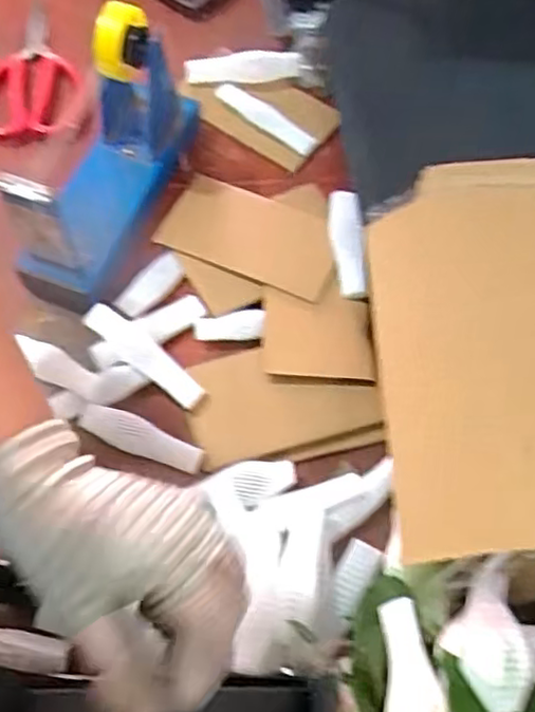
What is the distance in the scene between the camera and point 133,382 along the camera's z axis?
50.2 centimetres

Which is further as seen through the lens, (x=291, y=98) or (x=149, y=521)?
(x=291, y=98)

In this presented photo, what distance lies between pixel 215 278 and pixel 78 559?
303 mm

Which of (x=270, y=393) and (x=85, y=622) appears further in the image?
(x=270, y=393)

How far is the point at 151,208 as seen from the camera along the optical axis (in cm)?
56.7

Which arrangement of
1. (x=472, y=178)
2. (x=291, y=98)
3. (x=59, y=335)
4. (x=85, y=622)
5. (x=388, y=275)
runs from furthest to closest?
(x=291, y=98), (x=59, y=335), (x=388, y=275), (x=472, y=178), (x=85, y=622)

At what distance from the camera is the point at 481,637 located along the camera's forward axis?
1.134 feet

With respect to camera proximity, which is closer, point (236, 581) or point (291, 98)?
point (236, 581)

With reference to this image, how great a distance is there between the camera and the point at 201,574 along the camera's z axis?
28.4 centimetres

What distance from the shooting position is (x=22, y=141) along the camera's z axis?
1.978 ft

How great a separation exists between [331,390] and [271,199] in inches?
6.91

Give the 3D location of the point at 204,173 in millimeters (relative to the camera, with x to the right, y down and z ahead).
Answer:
(-53, -152, 604)

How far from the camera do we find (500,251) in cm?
47.4

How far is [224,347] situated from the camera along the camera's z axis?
52.6cm

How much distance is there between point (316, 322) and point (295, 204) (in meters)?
0.104

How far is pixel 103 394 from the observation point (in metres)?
0.495

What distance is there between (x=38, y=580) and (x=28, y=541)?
0.055ft

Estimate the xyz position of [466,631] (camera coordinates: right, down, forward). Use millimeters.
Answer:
(104, 144, 359)

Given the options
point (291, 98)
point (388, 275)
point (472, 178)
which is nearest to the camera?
point (472, 178)

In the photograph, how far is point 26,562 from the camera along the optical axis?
0.952 ft

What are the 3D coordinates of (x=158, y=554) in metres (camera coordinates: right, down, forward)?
(-0.045, 0.081, 0.281)

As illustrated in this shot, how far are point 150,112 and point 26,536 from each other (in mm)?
406

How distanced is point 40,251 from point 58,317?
0.056 metres
